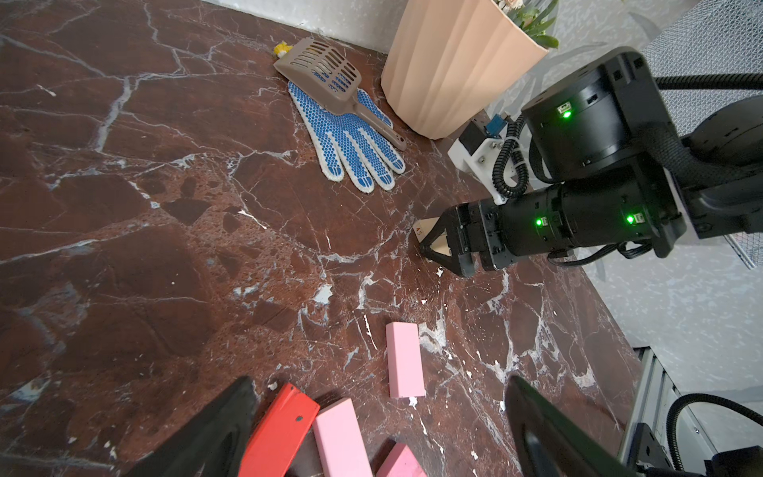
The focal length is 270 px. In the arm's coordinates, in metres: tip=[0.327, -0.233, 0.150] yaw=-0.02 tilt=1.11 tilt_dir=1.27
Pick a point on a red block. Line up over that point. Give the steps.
Red block: at (282, 429)
Spot straight below the gripper: (289, 408)
Gap right in the picture ≈ -0.002 m
Gap up in the picture ≈ -0.012 m
Picture right, in the arm's axes = (cos(yaw), sin(yaw)) = (cos(-0.02), sin(-0.02)) = (1.000, -0.020)
Picture up, in the arm's axes = (-sin(yaw), cos(yaw)) = (0.020, 1.000)
Move = gap right × picture right + gap up × picture up = -0.002 × (1.000, -0.020) + (-0.012) × (0.020, 1.000) = (-0.002, -0.012) m
New position = tip + move = (0.327, -0.233) + (-0.002, -0.012) = (0.325, -0.245) m
Distance to move = √((-0.002)² + (-0.012)²) = 0.012 m
Lined up before moving (within 0.02 m)? 0.012 < 0.02, so yes
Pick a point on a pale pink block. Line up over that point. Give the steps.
Pale pink block: at (335, 426)
Spot straight below the gripper: (289, 408)
Gap right in the picture ≈ 0.035 m
Gap up in the picture ≈ -0.010 m
Picture right, in the arm's axes = (cos(yaw), sin(yaw)) = (cos(-0.02), sin(-0.02)) = (1.000, -0.020)
Picture up, in the arm's axes = (-sin(yaw), cos(yaw)) = (0.020, 1.000)
Move = gap right × picture right + gap up × picture up = 0.035 × (1.000, -0.020) + (-0.010) × (0.020, 1.000) = (0.035, -0.011) m
New position = tip + move = (0.327, -0.233) + (0.035, -0.011) = (0.362, -0.244) m
Distance to move = √(0.035² + (-0.011)²) = 0.037 m
Lined up before moving (within 0.02 m)? 0.037 ≥ 0.02, so no
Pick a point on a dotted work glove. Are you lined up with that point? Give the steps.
Dotted work glove: at (348, 143)
Spot straight below the gripper: (289, 408)
Gap right in the picture ≈ 0.028 m
Gap up in the picture ≈ 0.274 m
Picture right, in the arm's axes = (cos(yaw), sin(yaw)) = (cos(-0.02), sin(-0.02)) = (1.000, -0.020)
Picture up, in the arm's axes = (-sin(yaw), cos(yaw)) = (0.020, 1.000)
Move = gap right × picture right + gap up × picture up = 0.028 × (1.000, -0.020) + 0.274 × (0.020, 1.000) = (0.033, 0.273) m
New position = tip + move = (0.327, -0.233) + (0.033, 0.273) = (0.360, 0.040) m
Distance to move = √(0.033² + 0.273²) = 0.275 m
Lined up (within 0.02 m)? 0.275 ≥ 0.02, so no
